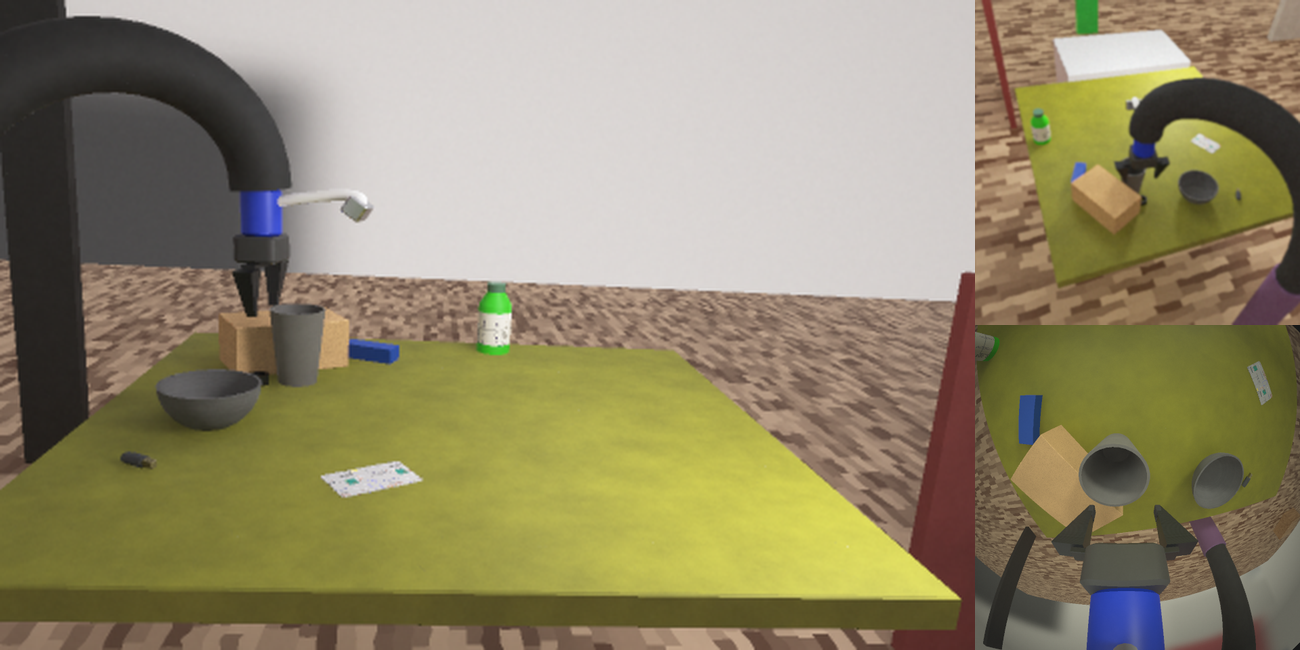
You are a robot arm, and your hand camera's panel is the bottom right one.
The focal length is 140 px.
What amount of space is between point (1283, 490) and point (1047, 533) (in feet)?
8.077

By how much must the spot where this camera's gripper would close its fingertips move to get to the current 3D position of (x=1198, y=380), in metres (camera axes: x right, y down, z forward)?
(0.116, -0.195, 0.001)

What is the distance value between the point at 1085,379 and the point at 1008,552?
2.646 metres

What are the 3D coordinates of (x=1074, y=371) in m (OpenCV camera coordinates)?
(-0.089, -0.171, 0.150)

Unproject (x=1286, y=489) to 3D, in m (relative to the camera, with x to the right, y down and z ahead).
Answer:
(2.108, 0.023, 1.278)

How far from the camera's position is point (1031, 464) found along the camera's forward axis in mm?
153

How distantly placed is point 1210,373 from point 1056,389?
9.75 inches

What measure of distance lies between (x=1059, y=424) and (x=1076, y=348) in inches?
5.02

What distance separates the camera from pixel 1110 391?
17.6cm

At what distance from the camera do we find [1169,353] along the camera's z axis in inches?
5.82

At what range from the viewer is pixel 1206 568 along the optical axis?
2096mm

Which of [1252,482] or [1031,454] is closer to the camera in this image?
[1031,454]

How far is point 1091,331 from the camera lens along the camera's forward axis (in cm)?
11.5

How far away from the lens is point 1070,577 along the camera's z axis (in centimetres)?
185.4

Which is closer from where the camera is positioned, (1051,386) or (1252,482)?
(1051,386)

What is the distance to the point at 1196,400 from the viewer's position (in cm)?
19.2

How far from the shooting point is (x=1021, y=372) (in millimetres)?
126

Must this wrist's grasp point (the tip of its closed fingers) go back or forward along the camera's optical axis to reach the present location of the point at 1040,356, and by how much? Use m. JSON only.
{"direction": "back", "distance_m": 0.051}

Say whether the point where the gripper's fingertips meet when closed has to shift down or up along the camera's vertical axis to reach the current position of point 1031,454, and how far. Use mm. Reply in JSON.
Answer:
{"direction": "up", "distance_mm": 68}

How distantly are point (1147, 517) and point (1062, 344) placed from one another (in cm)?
37.0

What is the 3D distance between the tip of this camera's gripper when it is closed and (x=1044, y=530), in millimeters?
291

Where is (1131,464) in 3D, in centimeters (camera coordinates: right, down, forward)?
(-0.9, -3.3, 20.9)

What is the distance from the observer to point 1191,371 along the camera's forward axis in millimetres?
165

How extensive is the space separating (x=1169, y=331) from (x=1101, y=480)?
255 millimetres
